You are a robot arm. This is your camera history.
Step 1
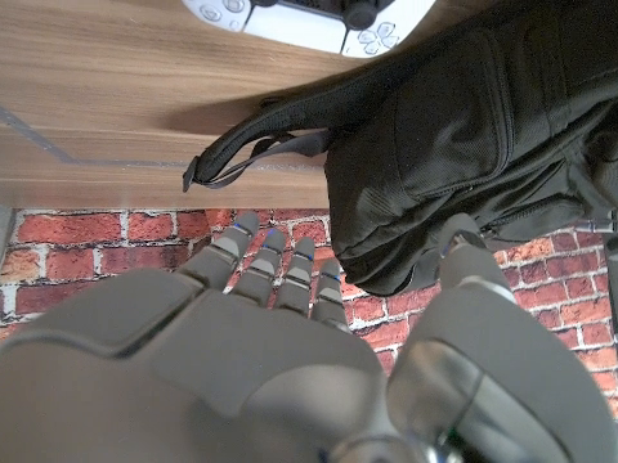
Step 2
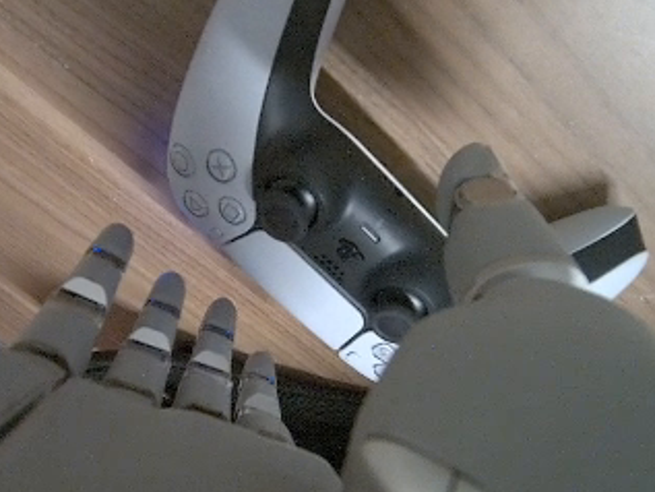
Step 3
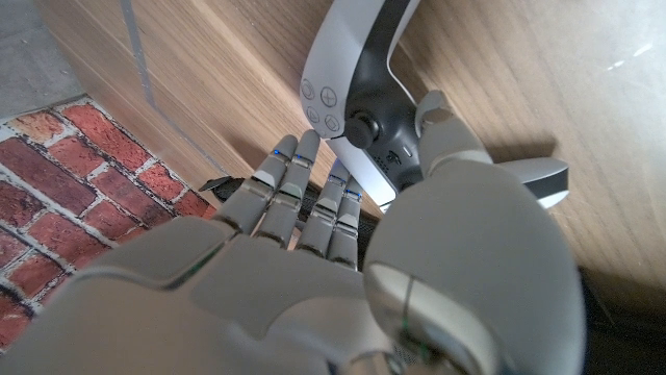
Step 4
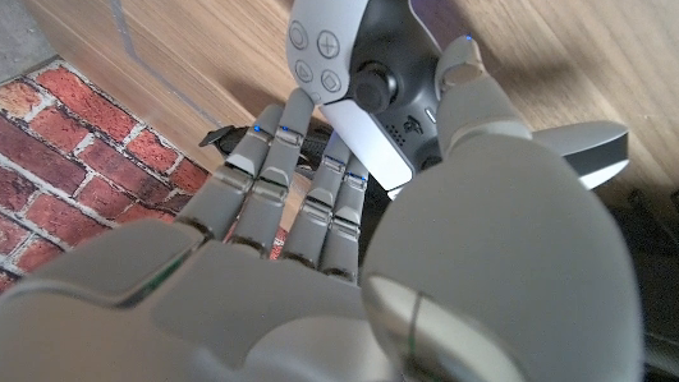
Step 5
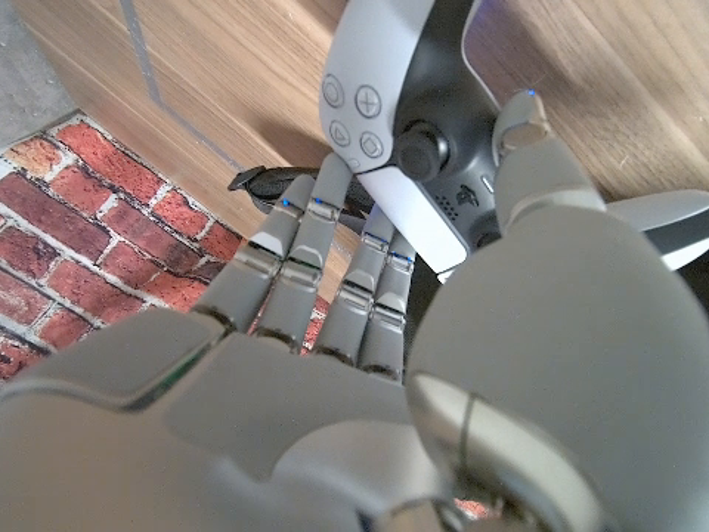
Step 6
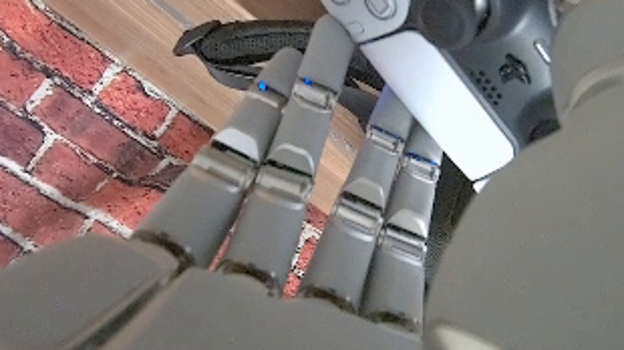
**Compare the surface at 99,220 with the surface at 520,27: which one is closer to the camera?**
surface at 520,27

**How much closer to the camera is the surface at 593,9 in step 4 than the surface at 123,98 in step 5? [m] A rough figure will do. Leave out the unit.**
0.37

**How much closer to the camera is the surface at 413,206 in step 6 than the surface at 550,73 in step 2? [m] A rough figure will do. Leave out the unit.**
0.03

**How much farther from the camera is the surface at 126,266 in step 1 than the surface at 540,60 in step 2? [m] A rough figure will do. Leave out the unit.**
0.52

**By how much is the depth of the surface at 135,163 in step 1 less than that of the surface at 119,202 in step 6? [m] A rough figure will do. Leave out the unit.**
0.22

